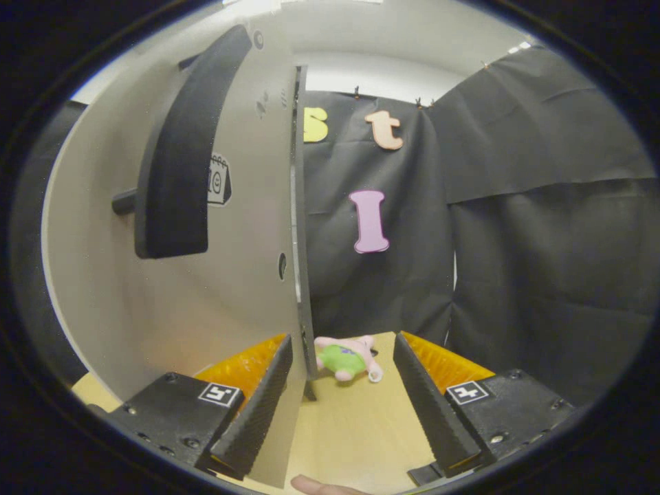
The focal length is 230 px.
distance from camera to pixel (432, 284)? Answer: 103.3 centimeters
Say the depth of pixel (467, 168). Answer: 85.5 centimeters
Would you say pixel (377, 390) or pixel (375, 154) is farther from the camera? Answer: Pixel (375, 154)
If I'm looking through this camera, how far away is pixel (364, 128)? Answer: 98.4 centimeters
